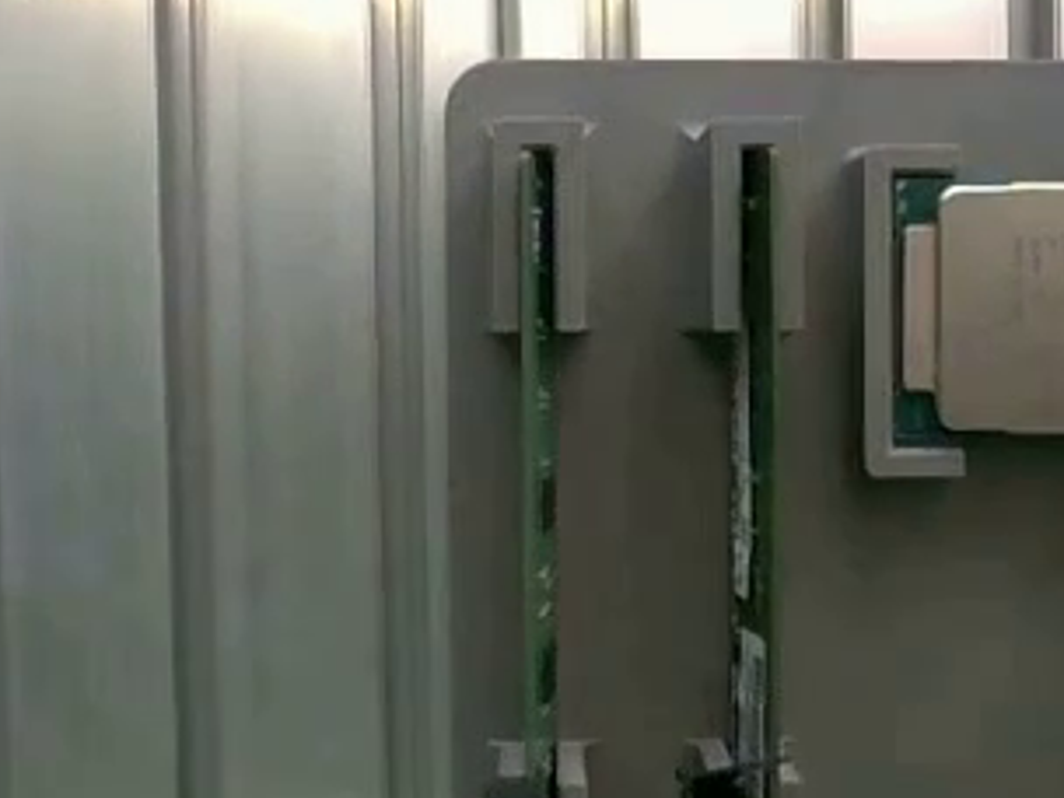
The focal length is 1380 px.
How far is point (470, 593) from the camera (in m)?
0.254
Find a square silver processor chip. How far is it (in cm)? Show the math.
Location: (1044, 288)
Opposite edges: (1046, 187), (1046, 432)
Size in the image = 432 - 187 = 245 px
Actual size ≈ 4.2 cm
Depth = focal length * actual size / size in the image = 1380 * 4.2 / 245 = 23.7 cm
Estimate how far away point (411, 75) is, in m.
0.259
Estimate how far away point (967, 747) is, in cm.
25.4
